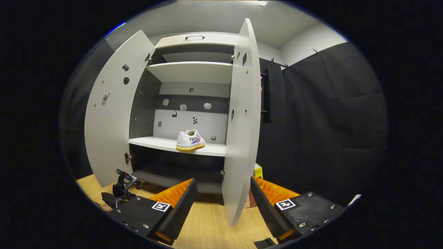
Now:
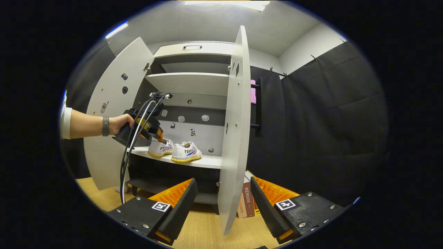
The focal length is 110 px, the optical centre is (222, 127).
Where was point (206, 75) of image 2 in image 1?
[209, 64]
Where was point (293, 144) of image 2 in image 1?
[294, 133]
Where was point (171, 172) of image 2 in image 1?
[175, 161]
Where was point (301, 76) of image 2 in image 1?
[303, 68]
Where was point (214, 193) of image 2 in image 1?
[218, 182]
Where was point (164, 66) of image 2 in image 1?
[165, 56]
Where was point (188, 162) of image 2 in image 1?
[192, 150]
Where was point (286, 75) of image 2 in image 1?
[287, 66]
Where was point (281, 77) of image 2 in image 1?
[282, 68]
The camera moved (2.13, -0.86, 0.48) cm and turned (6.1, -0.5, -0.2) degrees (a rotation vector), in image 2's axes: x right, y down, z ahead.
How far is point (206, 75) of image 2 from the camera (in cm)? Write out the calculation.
In image 1: (209, 64)
Lens distortion: too large to triangulate
Depth by eye ≈ 48.2 cm
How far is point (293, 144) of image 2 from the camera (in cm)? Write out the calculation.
In image 1: (294, 133)
Lens distortion: too large to triangulate
Depth by eye ≈ 75.7 cm
